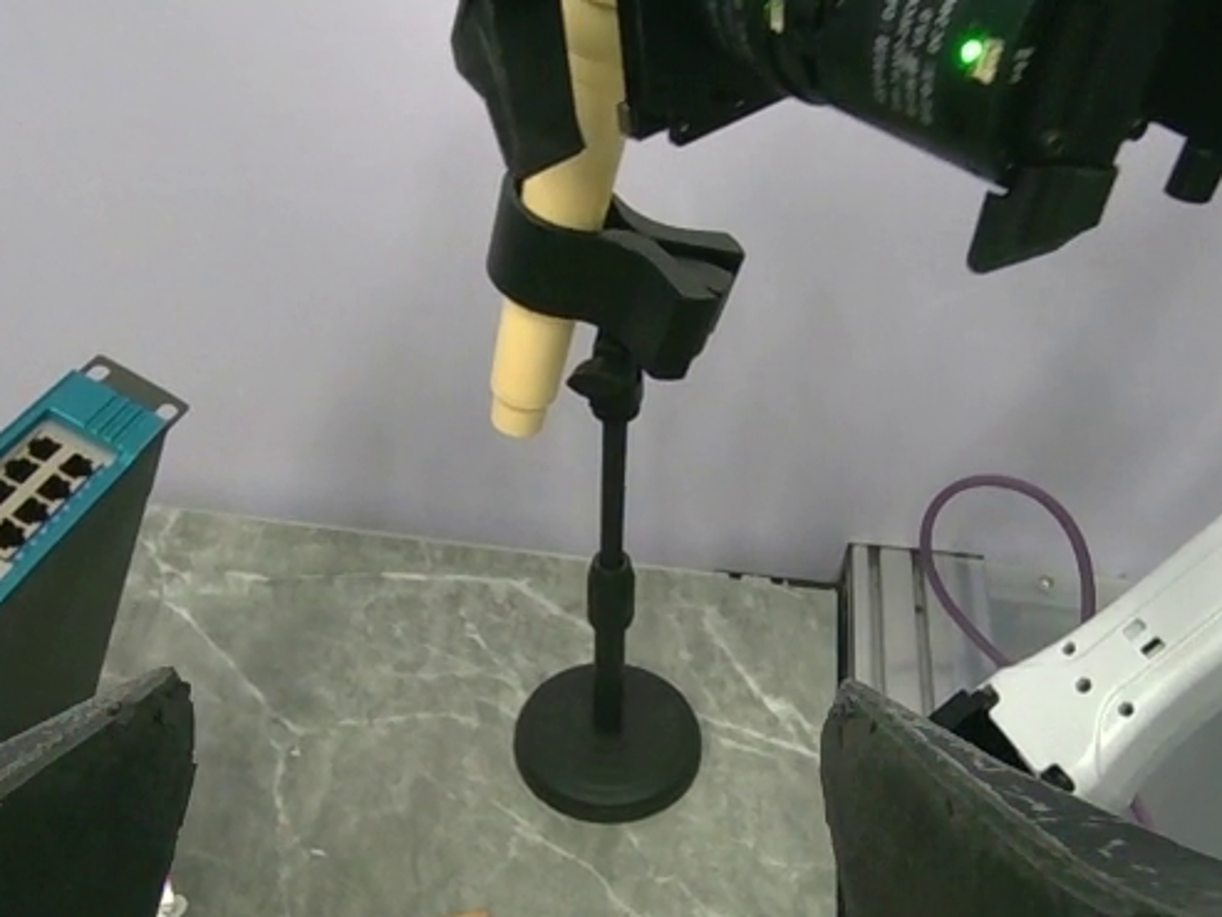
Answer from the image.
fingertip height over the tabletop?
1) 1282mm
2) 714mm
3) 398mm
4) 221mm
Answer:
3
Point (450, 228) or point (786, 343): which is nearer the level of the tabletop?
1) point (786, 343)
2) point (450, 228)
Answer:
1
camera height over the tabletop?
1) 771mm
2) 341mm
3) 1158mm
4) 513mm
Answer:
4
